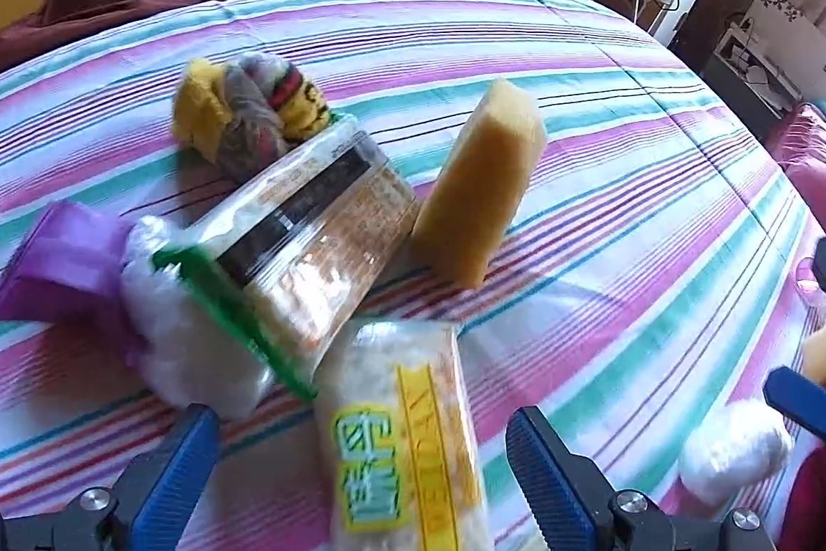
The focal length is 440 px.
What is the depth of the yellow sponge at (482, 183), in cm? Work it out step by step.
Physical size ≈ 2.9 cm
Endpoints: (444, 165), (520, 201)
Apparent size = √((520 − 444)² + (201 − 165)²) = 84 px
Distance from the camera = focal length × physical size / apparent size = 440 × 2.9 / 84 = 15.2 cm
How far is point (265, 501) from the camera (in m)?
0.123
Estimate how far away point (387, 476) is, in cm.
11.3
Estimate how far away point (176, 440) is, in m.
0.093
